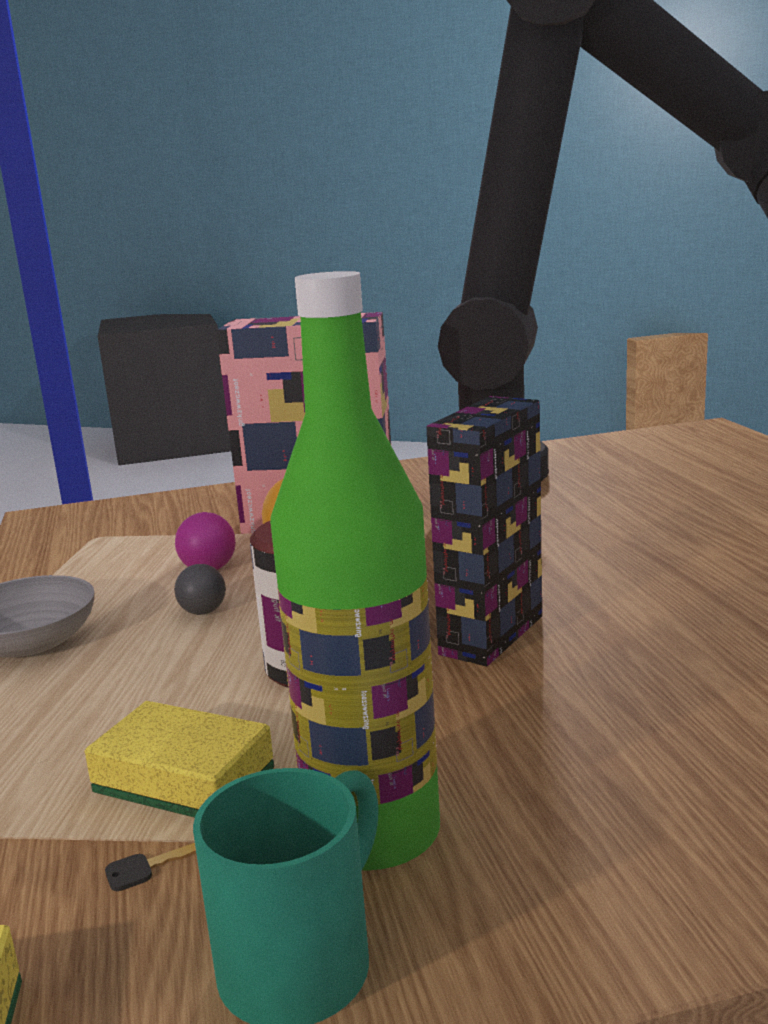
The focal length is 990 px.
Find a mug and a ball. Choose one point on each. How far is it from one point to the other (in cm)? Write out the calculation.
Mug: at (292, 908), depth: about 40.5 cm
Ball: at (200, 589), depth: about 80.9 cm
Gap across the image: about 15.0 cm
Depth gap = 80.9 - 40.5 = 40.4 cm
Distance = sqrt(gap across the image^2 + depth gap^2) = sqrt(15.0^2 + 40.4^2) = 43.1 cm
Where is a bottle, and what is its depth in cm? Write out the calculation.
Position in the image: (355, 584)
Opposite edges: (321, 273), (384, 868)
Apparent size = sqrt((384 - 321)^2 + (868 - 273)^2) = 598 px
Real size: about 30.3 cm
Distance = focal length * real size / apparent size = 990 * 30.3 / 598 = 50.2 cm
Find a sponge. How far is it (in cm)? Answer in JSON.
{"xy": [175, 756], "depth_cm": 57.3}
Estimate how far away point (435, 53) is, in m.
3.426
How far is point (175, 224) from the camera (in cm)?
403.8
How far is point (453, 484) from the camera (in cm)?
68.3
